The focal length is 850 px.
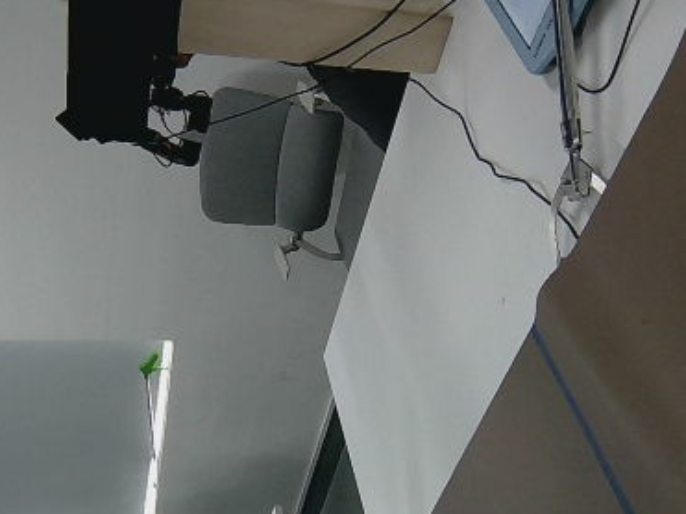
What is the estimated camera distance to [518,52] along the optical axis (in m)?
1.039

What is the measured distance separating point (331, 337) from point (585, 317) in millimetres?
1050

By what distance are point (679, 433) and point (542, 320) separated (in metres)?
0.201

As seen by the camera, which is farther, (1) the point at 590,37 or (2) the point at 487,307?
(2) the point at 487,307

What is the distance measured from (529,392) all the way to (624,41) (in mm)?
368

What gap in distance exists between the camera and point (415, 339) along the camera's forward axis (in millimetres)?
1369

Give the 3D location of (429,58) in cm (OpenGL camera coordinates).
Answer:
(12.8, 29.4, -130.8)

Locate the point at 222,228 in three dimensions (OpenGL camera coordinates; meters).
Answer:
(-0.428, 0.102, -3.039)

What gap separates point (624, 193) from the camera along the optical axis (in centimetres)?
71.7

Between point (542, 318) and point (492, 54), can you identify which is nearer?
point (542, 318)

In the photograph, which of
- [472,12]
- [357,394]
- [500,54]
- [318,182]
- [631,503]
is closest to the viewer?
[631,503]

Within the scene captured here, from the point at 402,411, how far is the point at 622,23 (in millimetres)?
723

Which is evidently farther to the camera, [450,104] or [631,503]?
[450,104]

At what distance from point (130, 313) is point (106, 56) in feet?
6.884

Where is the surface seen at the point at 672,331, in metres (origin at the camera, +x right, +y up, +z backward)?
(0.245, -0.057, -0.653)

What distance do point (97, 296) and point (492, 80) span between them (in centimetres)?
226.2

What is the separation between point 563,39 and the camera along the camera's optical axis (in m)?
0.928

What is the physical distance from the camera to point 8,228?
283.5 centimetres

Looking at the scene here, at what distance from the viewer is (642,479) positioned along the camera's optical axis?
0.675m

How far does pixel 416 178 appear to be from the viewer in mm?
1387

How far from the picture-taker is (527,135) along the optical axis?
1.070m

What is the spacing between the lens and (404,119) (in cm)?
144.6

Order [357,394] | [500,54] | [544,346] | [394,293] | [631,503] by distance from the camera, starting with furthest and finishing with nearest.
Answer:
1. [357,394]
2. [394,293]
3. [500,54]
4. [544,346]
5. [631,503]
